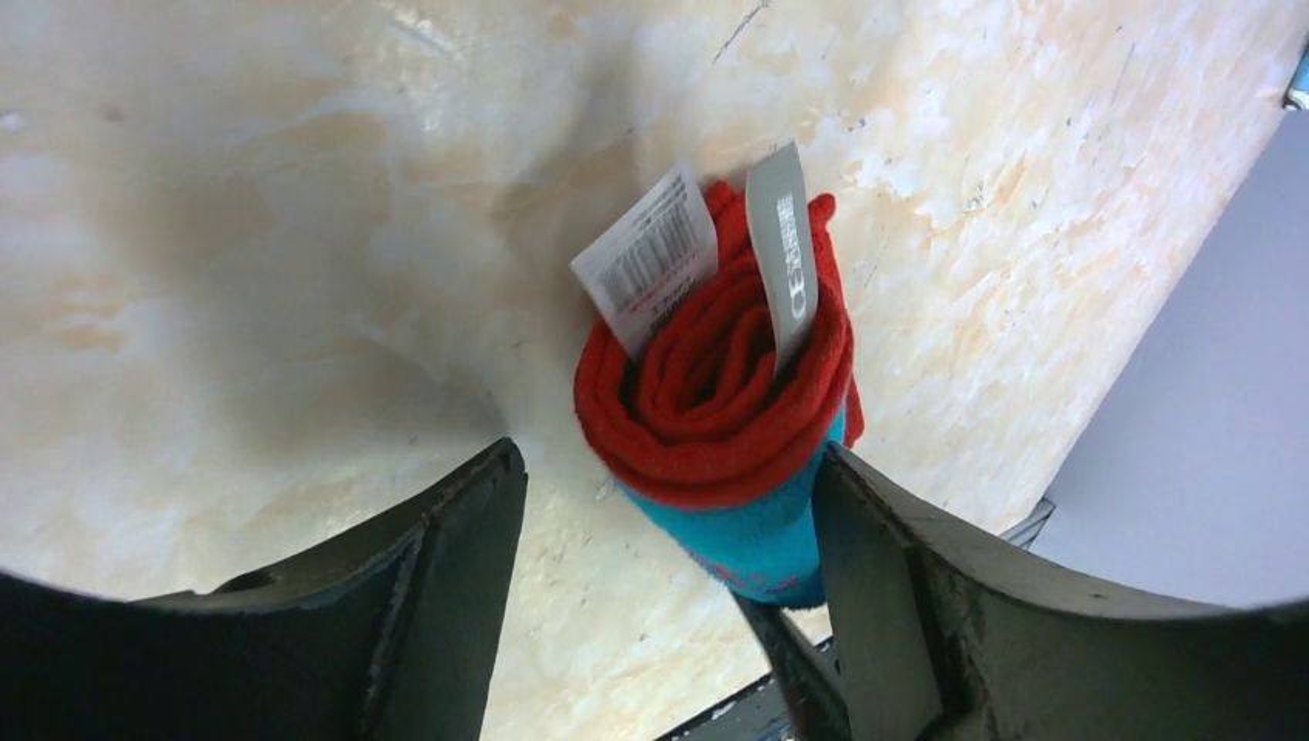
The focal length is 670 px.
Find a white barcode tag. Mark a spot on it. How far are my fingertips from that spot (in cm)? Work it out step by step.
Where the fingertips would meet: at (665, 457), depth ≈ 14.9 cm
White barcode tag: at (647, 263), depth ≈ 14.6 cm
Ahead = object depth - fingertip depth = 14.6 - 14.9 = -0.3 cm
Right of the fingertips ≈ -0.4 cm
Down from the fingertips ≈ -4.3 cm
Total distance = √(ahead² + right² + down²) = √((-0.3)² + (-0.4)² + (-4.3)²) = 4.3 cm
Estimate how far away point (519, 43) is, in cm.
11.1
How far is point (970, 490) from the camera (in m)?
0.46
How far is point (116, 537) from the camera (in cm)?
10.9
